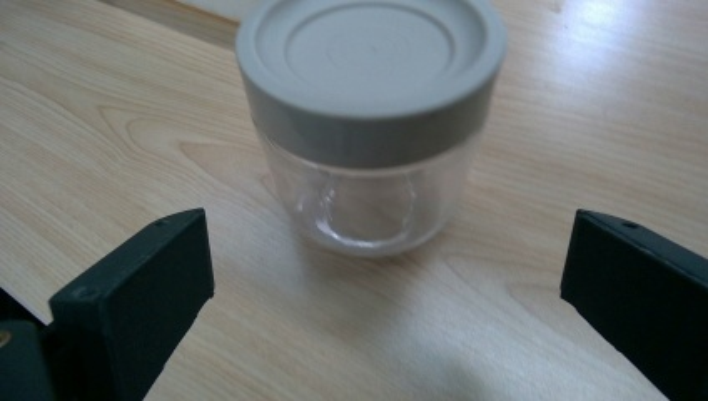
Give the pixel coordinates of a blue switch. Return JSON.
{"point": null}
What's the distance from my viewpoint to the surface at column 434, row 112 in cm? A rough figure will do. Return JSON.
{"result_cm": 9}
